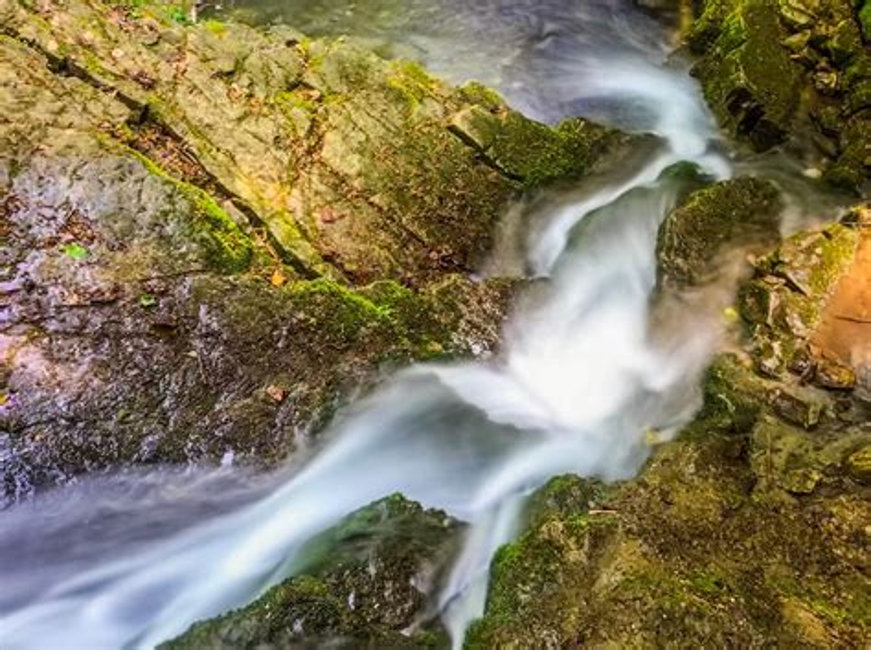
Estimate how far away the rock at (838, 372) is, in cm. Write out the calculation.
Opposite edges: (815, 369), (857, 382)
Real size ≈ 39.0 cm
Size in the image = √((857 − 815)² + (382 − 369)²) = 44 px
Focal length ≈ 730 px
Distance = focal length × real size ÷ size in the image = 730 × 39.0 ÷ 44 = 647.0 cm
